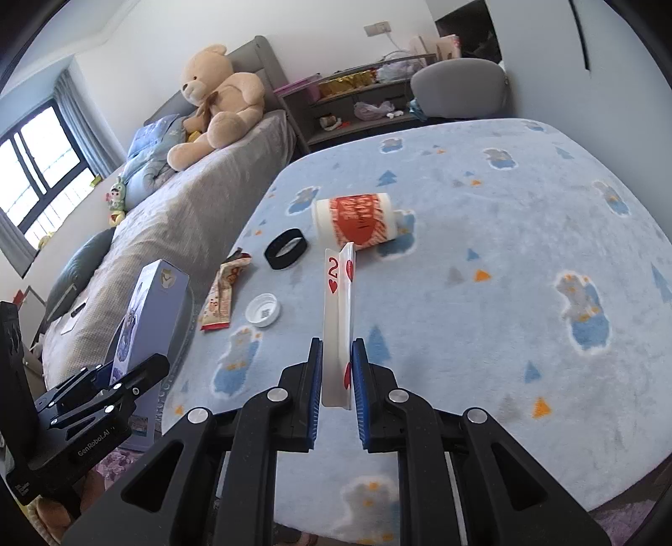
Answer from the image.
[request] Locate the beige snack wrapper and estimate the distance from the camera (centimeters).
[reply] (221, 300), 31 cm
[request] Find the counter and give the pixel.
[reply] (504, 252)
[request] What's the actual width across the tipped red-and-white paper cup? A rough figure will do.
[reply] 6 cm
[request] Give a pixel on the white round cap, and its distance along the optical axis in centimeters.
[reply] (263, 310), 29 cm
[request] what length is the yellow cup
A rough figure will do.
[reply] yellow cup not found
